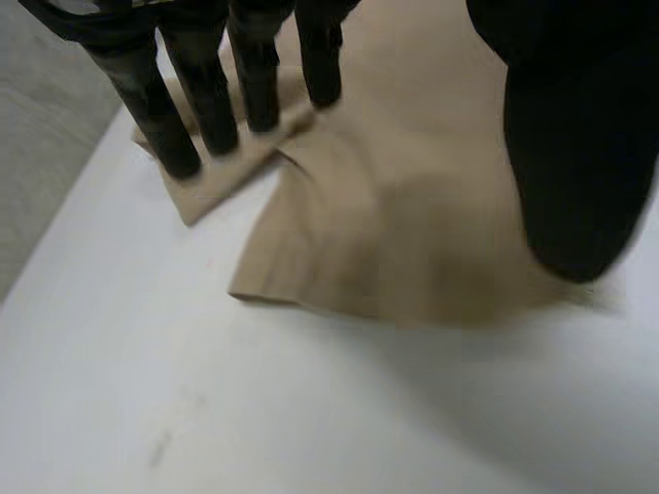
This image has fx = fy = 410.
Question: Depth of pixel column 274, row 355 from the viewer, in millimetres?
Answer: 282 millimetres

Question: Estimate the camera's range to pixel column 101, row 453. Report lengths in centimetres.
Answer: 34 centimetres

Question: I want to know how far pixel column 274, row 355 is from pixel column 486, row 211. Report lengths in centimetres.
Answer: 17 centimetres

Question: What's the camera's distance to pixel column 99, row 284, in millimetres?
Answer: 486 millimetres

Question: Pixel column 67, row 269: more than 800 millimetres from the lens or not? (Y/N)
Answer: N

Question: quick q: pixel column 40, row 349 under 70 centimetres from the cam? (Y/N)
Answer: Y

